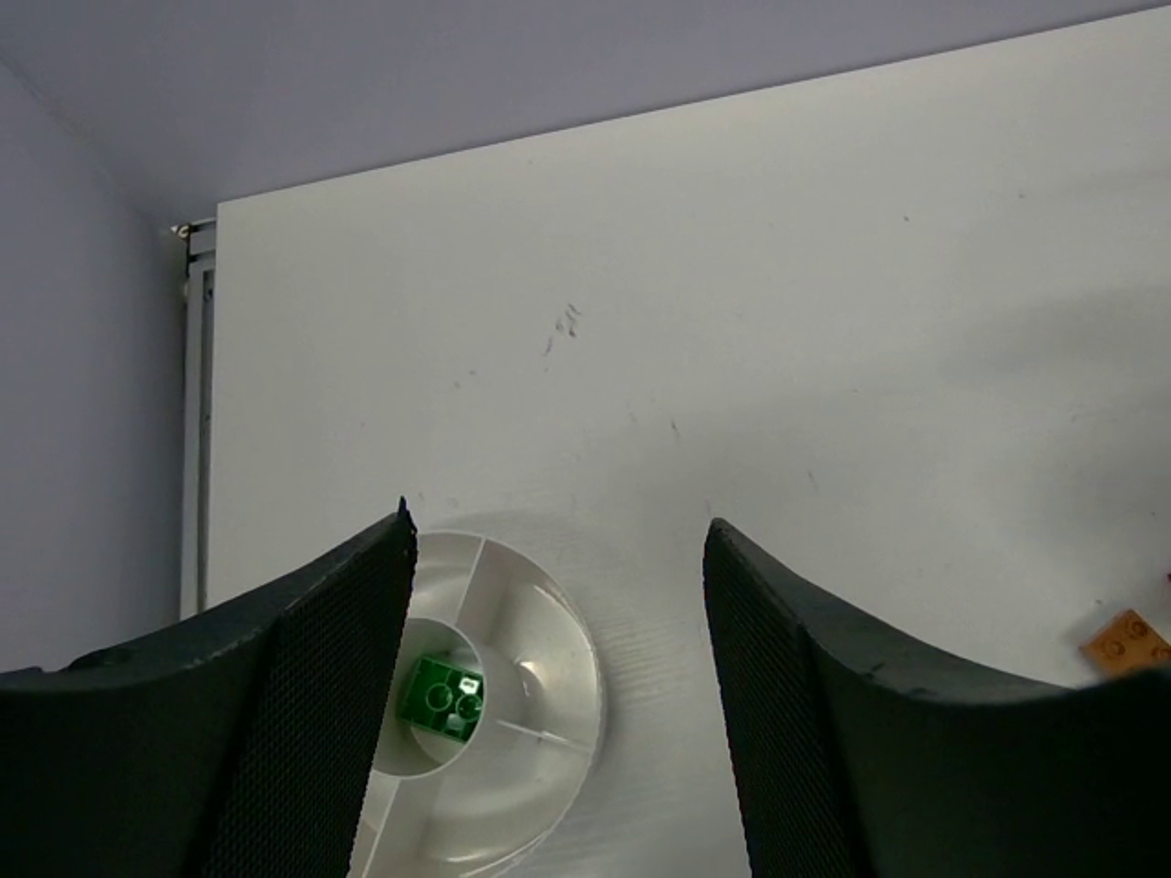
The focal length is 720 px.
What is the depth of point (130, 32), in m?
0.43
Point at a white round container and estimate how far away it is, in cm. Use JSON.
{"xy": [452, 809], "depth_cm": 35.1}
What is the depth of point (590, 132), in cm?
54.5
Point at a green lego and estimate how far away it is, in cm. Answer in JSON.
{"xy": [441, 703], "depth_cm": 32.3}
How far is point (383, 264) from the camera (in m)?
0.51
